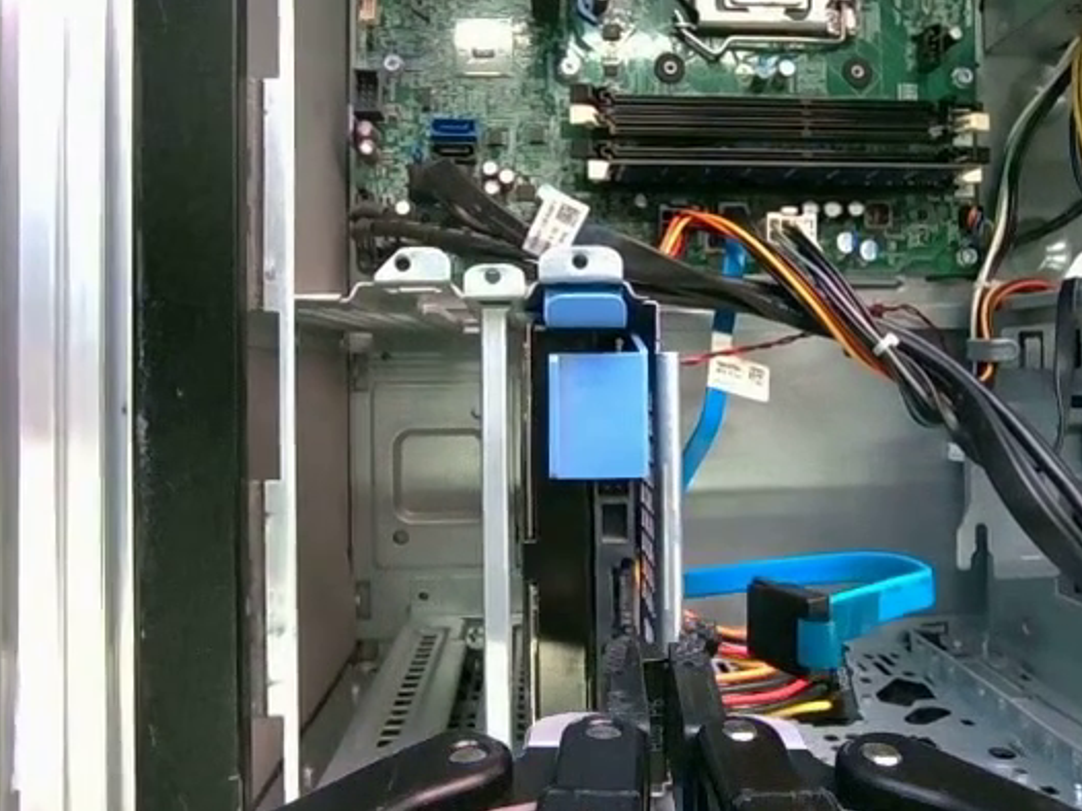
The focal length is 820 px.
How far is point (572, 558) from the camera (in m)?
0.172
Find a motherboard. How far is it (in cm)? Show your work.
Pixel: (651, 36)
Edges: (354, 64), (976, 64)
Span in the image = 976 − 354 = 622 px
Real span ≈ 24.3 cm
Depth = focal length × real span ÷ span in the image = 820 × 24.3 ÷ 622 = 32.0 cm
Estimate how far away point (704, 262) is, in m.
0.296
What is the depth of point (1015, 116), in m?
0.332
